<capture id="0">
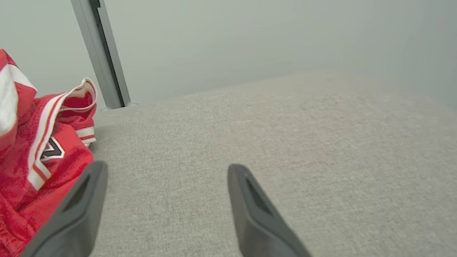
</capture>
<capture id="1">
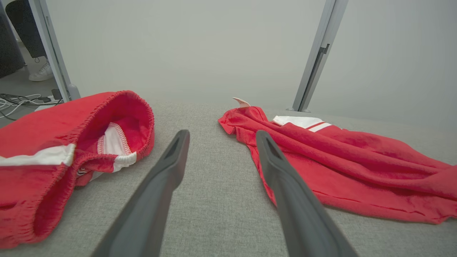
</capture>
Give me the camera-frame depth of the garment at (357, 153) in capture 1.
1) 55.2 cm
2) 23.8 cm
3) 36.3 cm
2)
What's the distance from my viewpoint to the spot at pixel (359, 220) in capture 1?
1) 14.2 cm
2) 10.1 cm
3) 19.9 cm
3)
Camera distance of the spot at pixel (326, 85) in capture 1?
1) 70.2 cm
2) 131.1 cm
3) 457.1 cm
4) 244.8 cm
1)
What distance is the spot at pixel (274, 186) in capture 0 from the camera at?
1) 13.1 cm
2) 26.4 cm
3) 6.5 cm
2)
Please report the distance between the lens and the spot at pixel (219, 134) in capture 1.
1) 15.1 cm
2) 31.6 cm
2)
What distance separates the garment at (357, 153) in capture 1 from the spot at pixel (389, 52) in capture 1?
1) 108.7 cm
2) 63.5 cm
2)
